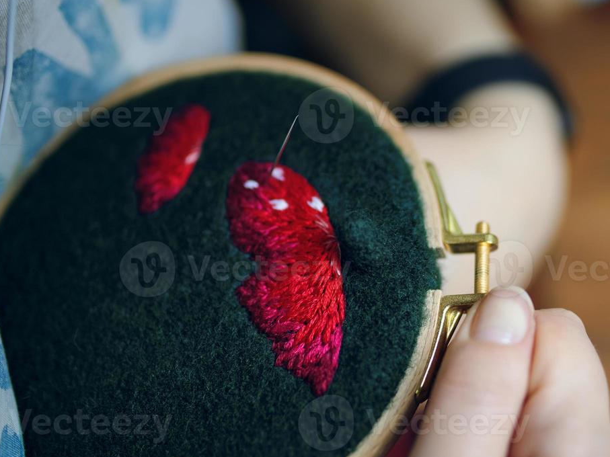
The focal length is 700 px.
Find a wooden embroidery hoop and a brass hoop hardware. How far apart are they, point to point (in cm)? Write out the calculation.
Wooden embroidery hoop: at (416, 369), depth ≈ 18.0 cm
Brass hoop hardware: at (456, 301), depth ≈ 18.9 cm
Difference across the image ≈ 2.1 cm
Depth difference = 18.9 - 18.0 = 0.9 cm
Straight-line distance = √(difference across the image² + depth difference²) = √(2.1² + 0.9²) = 2.3 cm
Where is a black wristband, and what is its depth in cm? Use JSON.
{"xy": [479, 78], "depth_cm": 29.2}
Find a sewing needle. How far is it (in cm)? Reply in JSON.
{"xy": [284, 145], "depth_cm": 20.9}
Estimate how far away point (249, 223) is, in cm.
19.9
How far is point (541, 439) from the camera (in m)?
0.184
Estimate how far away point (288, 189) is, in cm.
20.0
